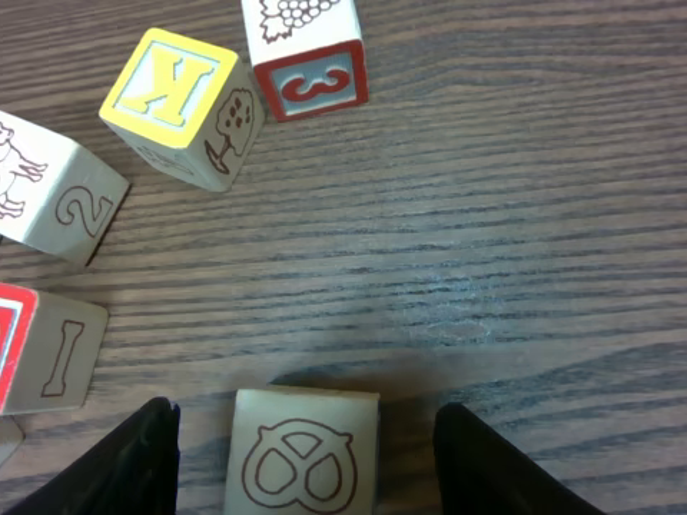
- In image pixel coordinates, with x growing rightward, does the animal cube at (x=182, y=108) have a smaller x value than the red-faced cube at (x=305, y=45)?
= yes
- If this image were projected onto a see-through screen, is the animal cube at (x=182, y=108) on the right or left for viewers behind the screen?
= right
